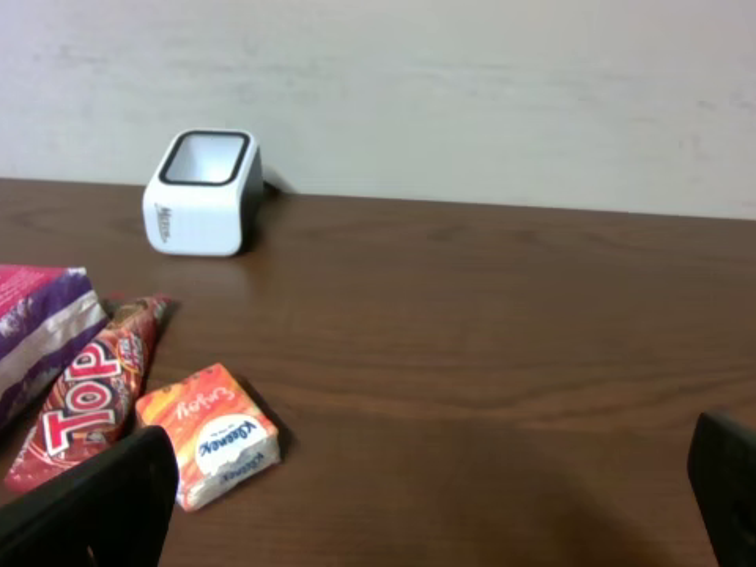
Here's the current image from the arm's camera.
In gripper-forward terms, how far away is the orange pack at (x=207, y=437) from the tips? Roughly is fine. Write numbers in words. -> One hundred thirty millimetres
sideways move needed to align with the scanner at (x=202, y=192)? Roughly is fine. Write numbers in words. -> One hundred ninety-eight millimetres left
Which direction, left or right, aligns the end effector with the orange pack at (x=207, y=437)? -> Left
